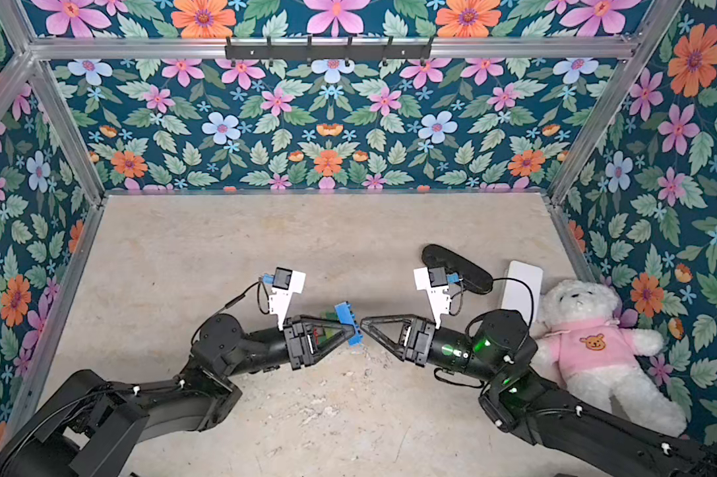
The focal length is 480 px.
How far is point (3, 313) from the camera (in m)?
0.91
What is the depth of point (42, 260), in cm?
104.9
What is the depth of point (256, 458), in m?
0.83
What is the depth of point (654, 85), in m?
0.93
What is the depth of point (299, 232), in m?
1.15
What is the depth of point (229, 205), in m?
1.21
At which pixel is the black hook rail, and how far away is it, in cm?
(270, 52), 93.7 cm
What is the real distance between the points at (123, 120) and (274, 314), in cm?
64.4
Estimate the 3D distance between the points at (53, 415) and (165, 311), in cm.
56.4
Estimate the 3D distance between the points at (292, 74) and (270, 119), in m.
0.12
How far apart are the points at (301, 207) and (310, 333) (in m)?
0.54
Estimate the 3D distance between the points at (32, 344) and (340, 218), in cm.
72.8
